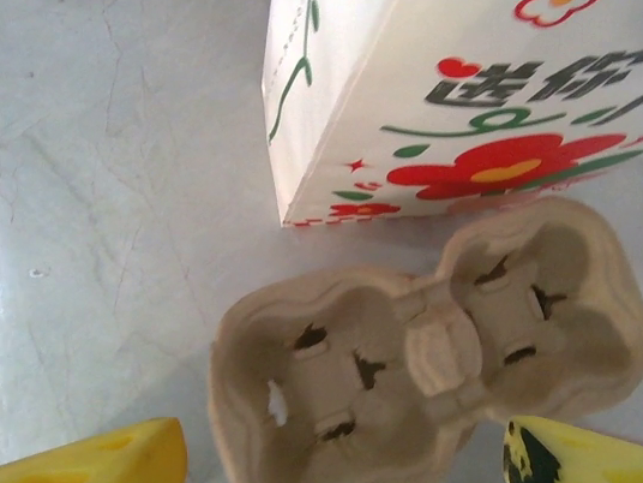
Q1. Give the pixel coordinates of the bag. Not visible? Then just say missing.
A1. (x=463, y=83)

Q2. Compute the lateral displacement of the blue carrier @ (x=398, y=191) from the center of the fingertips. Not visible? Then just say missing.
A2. missing

